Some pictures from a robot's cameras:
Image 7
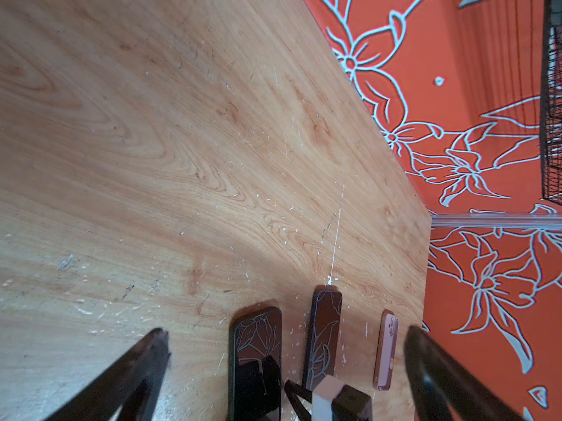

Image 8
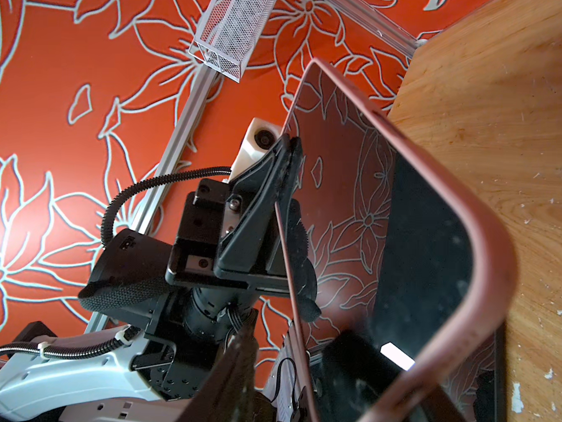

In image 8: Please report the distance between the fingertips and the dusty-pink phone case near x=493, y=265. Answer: The straight-line distance between the gripper tips and the dusty-pink phone case near x=493, y=265 is 67 mm.
